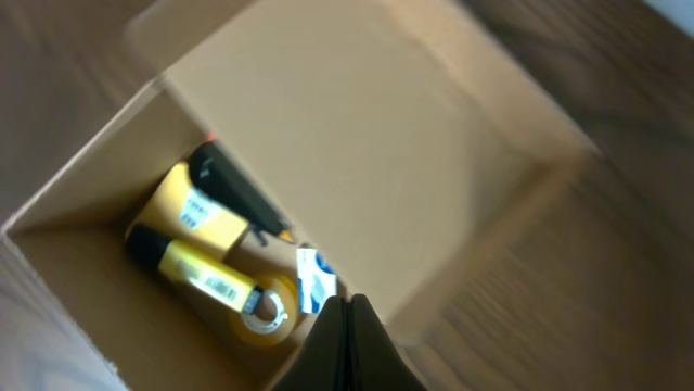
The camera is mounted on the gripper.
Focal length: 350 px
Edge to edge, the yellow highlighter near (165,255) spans 2.7 cm.
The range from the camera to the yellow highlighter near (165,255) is 28.5 cm.
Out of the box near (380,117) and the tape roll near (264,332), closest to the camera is the box.
